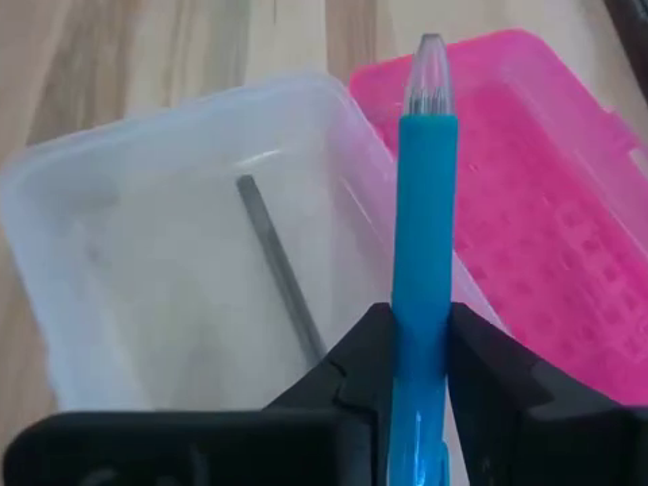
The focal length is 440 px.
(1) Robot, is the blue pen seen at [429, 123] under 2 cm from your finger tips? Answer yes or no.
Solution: No
